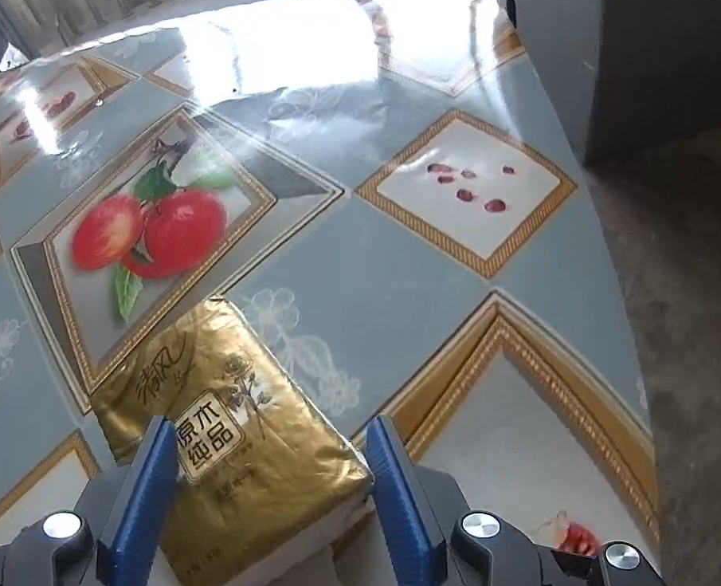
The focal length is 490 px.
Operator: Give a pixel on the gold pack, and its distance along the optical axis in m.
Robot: (233, 365), 0.125 m
